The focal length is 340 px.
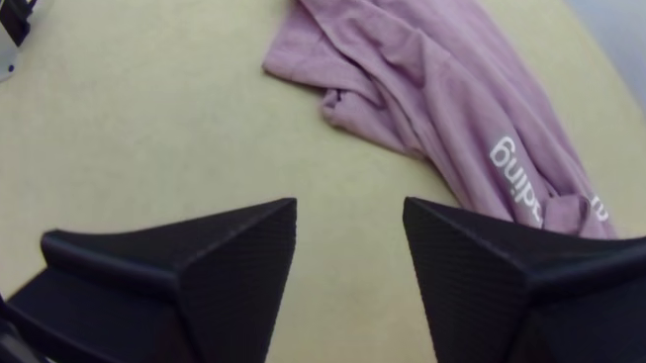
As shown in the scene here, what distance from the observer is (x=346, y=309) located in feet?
0.64

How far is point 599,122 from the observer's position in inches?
10.37

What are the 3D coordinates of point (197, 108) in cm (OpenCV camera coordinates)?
(-9.0, -4.9, 22.7)

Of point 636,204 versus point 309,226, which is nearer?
point 309,226

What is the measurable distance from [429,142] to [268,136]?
0.356ft

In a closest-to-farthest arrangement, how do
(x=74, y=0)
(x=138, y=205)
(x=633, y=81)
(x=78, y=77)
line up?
(x=138, y=205)
(x=78, y=77)
(x=74, y=0)
(x=633, y=81)

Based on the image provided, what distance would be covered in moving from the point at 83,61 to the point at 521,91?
0.39 m

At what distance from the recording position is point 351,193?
219 millimetres

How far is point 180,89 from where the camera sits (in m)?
0.23

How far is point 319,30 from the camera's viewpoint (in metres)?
0.25

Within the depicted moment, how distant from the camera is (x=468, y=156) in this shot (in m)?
0.21

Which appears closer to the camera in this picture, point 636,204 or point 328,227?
point 328,227

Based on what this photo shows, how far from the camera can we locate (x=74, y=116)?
0.21m

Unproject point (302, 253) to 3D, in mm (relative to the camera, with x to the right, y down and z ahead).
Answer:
(-13, 44, 204)

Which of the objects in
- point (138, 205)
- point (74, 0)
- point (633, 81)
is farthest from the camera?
point (633, 81)

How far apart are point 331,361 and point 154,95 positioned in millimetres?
216

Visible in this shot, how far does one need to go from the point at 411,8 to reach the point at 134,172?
244mm

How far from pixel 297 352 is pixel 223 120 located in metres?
0.16

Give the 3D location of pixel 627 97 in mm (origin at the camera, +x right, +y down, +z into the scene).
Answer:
(374, -83, 284)

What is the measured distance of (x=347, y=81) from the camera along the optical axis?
0.23 metres

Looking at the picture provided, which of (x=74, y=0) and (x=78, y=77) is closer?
(x=78, y=77)

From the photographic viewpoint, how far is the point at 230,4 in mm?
260

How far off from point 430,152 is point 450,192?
32mm
